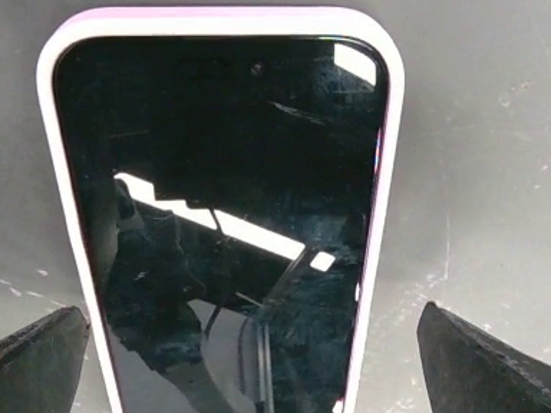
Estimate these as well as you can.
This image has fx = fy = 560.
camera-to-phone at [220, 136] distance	13 centimeters
